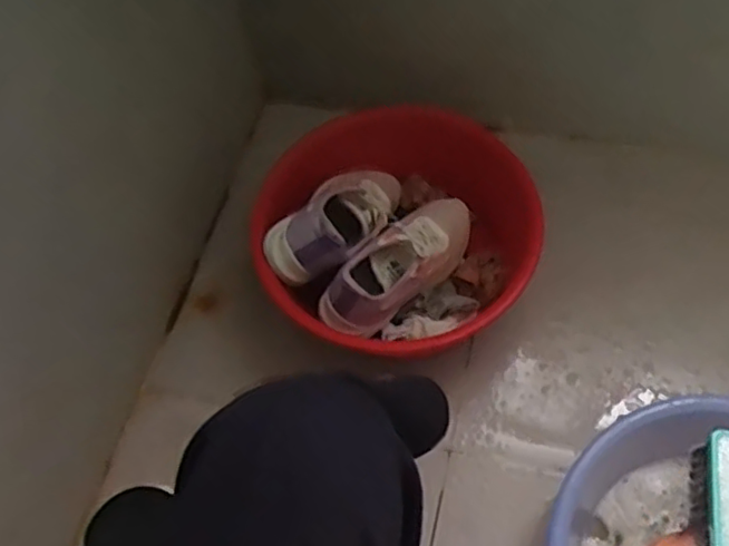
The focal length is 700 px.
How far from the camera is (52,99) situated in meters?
0.876

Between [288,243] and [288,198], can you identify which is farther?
[288,198]

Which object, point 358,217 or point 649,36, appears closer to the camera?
point 358,217

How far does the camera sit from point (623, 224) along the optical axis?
3.430 ft

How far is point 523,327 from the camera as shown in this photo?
35.25 inches

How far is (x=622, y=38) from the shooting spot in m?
0.974

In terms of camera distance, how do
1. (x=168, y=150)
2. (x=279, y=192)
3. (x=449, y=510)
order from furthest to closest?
1. (x=168, y=150)
2. (x=279, y=192)
3. (x=449, y=510)

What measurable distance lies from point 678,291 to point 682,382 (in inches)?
6.63

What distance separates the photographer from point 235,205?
99.1 cm

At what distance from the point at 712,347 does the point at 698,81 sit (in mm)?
394

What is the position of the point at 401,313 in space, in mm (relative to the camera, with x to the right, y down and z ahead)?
(49, 51, 866)

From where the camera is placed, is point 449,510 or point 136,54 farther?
point 136,54

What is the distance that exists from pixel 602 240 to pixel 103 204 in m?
0.763

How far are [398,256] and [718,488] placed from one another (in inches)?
20.33

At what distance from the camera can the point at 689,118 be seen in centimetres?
100.9

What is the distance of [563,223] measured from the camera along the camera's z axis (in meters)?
1.071

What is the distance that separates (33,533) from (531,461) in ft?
1.795

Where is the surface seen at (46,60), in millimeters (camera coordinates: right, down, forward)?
(-339, -229, 807)

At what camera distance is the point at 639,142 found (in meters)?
1.042

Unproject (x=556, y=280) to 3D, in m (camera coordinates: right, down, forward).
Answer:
(0.275, 0.010, 0.973)

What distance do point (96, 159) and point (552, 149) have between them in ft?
2.201

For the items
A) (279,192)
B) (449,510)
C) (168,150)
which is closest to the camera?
(449,510)

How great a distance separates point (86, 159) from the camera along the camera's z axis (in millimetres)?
1031
